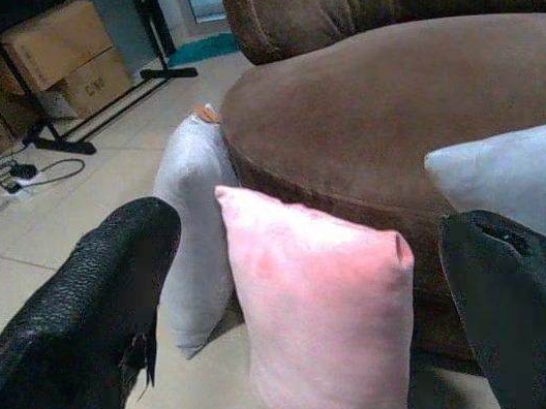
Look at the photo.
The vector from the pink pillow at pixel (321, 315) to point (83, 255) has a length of 40.1 centimetres.
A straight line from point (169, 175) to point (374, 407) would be 40.6 centimetres long.
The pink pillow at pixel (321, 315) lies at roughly 44.6 centimetres from the camera.
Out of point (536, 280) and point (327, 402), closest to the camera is point (536, 280).
